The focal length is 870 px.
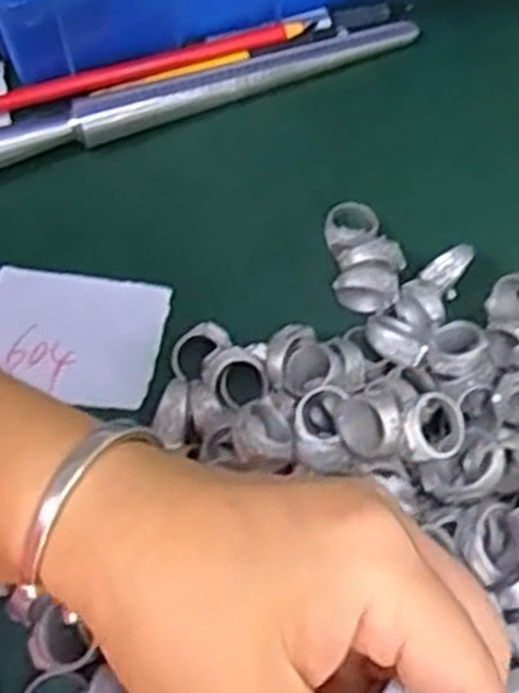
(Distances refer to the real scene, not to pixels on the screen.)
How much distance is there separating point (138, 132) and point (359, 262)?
0.129 m

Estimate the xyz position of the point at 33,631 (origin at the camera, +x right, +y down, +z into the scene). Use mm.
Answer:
(-77, 95, 336)

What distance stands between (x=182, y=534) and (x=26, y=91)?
275 mm

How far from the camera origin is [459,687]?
0.700 feet

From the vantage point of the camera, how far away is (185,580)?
219 mm

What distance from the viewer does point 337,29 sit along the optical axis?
434 millimetres

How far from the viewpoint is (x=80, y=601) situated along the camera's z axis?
0.230m

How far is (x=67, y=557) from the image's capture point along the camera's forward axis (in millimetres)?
231

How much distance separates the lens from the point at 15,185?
41.3cm

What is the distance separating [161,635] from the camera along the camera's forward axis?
0.219m

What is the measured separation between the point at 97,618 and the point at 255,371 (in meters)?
0.152

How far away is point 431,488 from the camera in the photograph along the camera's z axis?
12.96 inches

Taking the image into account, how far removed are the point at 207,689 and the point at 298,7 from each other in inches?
13.35

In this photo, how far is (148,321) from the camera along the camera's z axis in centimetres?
38.7

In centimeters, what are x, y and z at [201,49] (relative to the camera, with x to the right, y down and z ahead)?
(-3.0, -15.1, 42.4)

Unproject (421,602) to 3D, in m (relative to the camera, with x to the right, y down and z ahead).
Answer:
(0.037, 0.056, 0.211)
